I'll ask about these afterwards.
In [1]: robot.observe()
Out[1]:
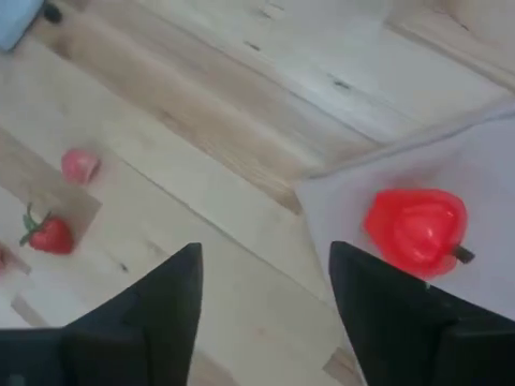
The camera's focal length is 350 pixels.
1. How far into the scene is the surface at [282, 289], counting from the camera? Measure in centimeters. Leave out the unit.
27.6
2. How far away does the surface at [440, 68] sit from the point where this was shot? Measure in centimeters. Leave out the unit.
26.4
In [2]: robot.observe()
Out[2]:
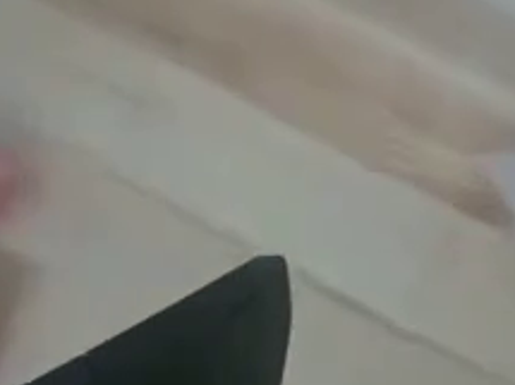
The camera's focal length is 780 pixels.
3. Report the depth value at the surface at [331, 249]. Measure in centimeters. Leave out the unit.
27.5
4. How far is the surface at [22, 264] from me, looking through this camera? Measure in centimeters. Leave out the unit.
31.8
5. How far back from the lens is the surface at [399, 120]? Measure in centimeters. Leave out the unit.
26.5
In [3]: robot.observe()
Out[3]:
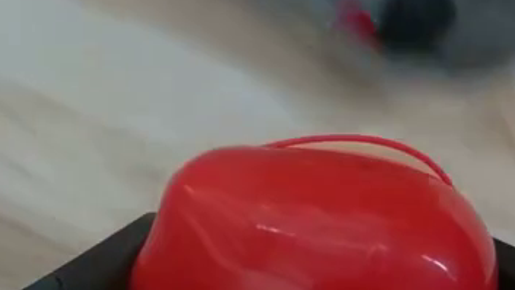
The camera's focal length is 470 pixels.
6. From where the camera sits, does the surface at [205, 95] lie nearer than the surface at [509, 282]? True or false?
false
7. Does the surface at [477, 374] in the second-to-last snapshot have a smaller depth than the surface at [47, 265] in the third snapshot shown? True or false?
false
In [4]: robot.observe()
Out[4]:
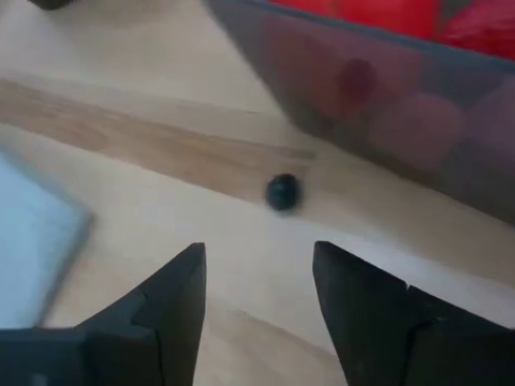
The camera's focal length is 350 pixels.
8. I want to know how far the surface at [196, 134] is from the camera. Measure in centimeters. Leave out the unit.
18.3
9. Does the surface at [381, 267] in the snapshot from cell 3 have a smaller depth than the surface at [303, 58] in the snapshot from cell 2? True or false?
true
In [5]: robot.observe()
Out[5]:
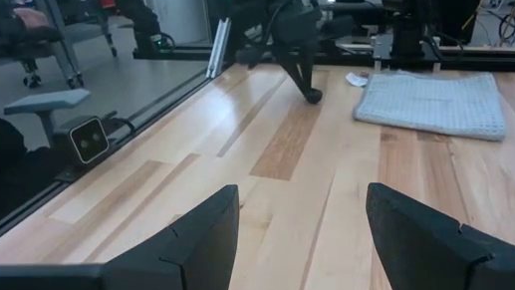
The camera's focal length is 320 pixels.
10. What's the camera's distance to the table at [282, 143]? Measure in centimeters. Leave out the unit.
40.7
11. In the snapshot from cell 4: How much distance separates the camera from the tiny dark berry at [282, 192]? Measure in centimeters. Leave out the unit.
15.2
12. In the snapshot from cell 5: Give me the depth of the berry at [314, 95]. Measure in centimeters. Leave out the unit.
50.2
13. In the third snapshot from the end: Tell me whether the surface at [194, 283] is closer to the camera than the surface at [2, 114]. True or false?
true
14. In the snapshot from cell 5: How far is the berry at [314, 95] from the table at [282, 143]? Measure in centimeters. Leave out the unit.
13.4
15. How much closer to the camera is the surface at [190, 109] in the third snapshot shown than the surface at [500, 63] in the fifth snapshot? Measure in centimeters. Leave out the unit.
37.0
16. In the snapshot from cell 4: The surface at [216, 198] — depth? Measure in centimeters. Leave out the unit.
16.6
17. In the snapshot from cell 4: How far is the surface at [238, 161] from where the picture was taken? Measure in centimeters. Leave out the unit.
17.0
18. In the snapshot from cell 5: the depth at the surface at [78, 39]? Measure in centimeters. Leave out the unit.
344.9
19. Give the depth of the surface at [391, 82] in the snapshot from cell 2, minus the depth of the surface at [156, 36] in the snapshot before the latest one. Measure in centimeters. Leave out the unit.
4.5
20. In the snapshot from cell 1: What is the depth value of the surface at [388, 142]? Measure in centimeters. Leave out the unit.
26.7
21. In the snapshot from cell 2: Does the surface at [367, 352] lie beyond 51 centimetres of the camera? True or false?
false
